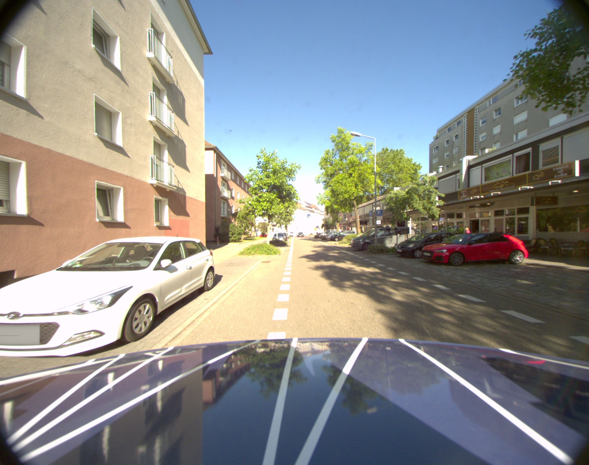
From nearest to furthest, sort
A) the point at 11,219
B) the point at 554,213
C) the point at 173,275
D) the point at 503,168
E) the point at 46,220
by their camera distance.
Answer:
the point at 173,275, the point at 11,219, the point at 46,220, the point at 554,213, the point at 503,168

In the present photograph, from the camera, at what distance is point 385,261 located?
11761mm

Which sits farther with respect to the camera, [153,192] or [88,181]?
[153,192]

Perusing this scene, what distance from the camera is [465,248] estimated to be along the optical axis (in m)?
9.07

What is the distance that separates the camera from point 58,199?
5.75 meters

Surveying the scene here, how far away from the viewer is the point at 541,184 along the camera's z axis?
1052 cm

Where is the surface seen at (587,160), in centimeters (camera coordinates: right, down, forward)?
(1454, -368, 1029)

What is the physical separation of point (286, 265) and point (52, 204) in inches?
329

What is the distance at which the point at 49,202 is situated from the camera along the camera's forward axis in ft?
18.1

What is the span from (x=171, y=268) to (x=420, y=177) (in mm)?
16030

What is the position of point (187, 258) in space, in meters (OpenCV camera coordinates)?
(-2.58, 0.55, 4.94)

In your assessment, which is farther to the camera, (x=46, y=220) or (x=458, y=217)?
(x=458, y=217)

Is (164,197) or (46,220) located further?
(164,197)

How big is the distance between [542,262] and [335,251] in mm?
11422

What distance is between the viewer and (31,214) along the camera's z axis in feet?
16.9

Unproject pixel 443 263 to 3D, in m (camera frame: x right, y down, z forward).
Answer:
(6.53, 1.29, 9.15)

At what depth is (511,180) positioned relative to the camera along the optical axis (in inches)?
470

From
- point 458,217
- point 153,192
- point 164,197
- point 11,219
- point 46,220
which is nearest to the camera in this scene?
point 11,219

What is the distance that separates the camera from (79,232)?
6.30 meters

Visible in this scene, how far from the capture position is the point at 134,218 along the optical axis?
8485 mm

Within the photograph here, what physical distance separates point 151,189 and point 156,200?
729 millimetres

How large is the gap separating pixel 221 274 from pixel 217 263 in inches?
109

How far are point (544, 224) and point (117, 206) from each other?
71.9 feet
